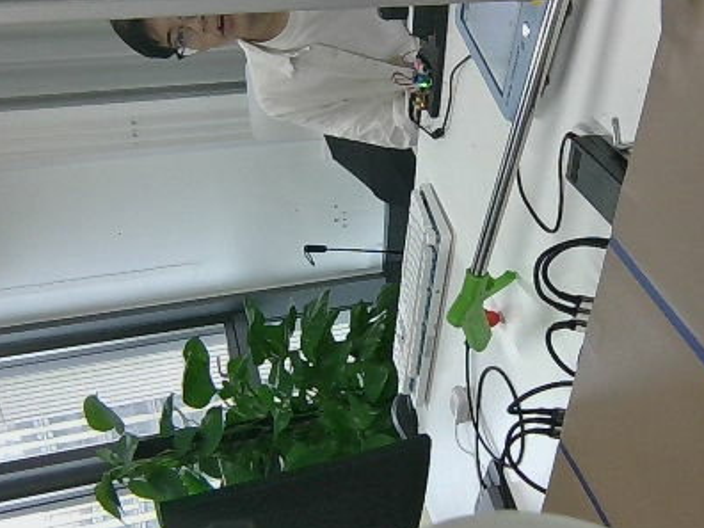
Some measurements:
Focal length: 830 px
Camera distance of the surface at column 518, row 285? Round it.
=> Approximately 1.00 meters.
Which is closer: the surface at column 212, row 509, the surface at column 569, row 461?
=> That would be the surface at column 569, row 461.
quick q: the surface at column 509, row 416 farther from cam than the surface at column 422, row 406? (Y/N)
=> N
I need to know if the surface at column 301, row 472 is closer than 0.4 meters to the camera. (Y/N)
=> N
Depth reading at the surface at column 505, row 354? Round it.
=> I'd estimate 1.08 meters.
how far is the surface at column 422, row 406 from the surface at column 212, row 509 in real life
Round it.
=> The distance is about 0.64 meters.
